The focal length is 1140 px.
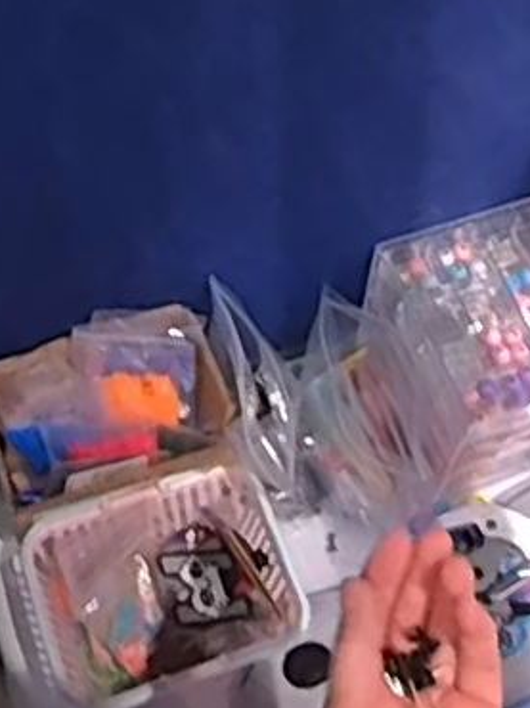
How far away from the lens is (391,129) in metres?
0.64

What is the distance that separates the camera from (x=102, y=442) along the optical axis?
2.314 ft

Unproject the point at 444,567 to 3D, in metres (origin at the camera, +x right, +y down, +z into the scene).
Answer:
(0.072, 0.086, 0.454)

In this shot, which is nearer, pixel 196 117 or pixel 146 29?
pixel 146 29

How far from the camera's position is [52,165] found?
1.814 feet

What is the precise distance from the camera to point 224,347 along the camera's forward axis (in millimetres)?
708

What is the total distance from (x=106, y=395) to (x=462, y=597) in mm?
322

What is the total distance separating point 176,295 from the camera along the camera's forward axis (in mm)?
706

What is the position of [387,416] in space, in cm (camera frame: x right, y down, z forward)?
(8.7, 4.4, 80.0)

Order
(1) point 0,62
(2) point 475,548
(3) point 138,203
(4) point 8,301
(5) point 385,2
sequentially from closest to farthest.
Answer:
(1) point 0,62 → (5) point 385,2 → (3) point 138,203 → (4) point 8,301 → (2) point 475,548

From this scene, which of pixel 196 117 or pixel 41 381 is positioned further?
pixel 41 381

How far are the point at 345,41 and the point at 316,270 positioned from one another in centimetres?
19.7

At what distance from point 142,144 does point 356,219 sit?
188 millimetres

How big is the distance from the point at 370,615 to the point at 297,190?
0.949 ft

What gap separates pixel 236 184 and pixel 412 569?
25.4cm

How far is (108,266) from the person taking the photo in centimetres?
66.5

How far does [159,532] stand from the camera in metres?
0.75

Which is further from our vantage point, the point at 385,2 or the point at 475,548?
the point at 475,548

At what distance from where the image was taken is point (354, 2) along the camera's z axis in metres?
0.54

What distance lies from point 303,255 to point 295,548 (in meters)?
0.22

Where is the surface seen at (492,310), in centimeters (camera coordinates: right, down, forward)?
(15.3, -2.9, 75.8)

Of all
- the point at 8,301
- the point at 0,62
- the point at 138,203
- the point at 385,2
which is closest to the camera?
the point at 0,62

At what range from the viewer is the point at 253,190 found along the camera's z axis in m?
0.64
